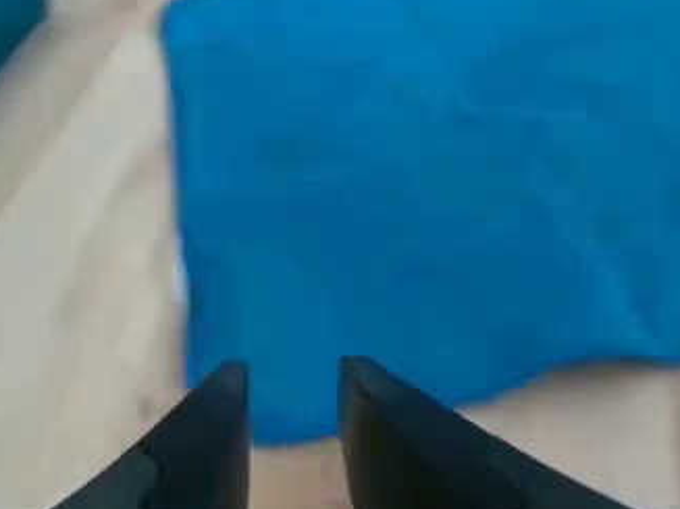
I want to know how far the surface at (98, 433) is from the camera.
[1] 0.215 m
[2] 0.105 m
[3] 0.437 m
[1] 0.215 m
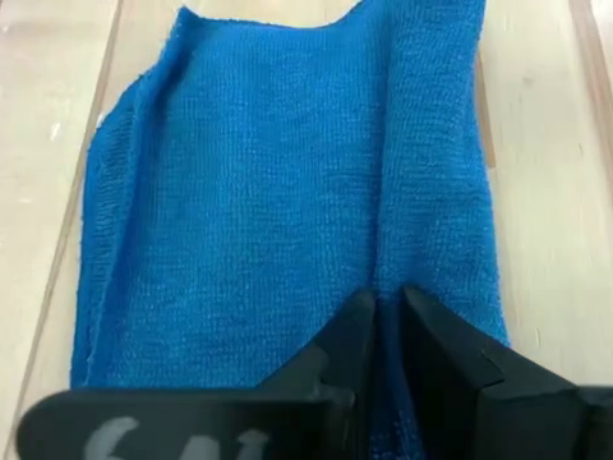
I want to know how far the surface at (487, 50) is from the camera.
[1] 0.250 m
[2] 0.131 m
[2] 0.131 m
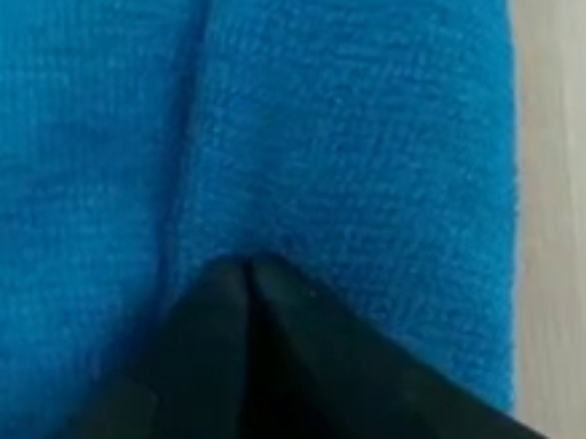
I want to know how far the surface at (60, 6) is from the camera.
[1] 0.100 m
[2] 0.404 m
[3] 0.159 m
[4] 0.253 m
[1] 0.100 m
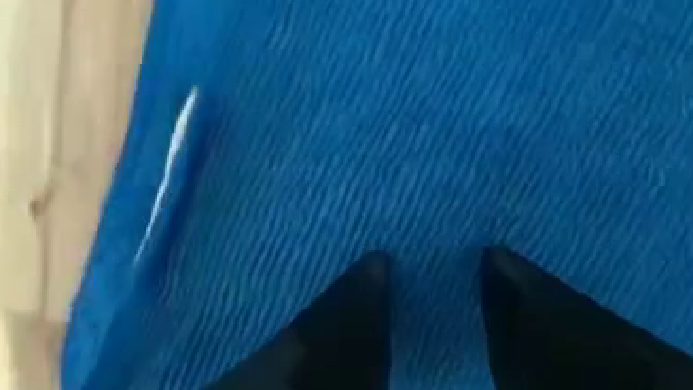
I want to know how far the surface at (120, 46) is from the camera.
[1] 0.247 m
[2] 0.357 m
[3] 0.171 m
[4] 0.118 m
[4] 0.118 m
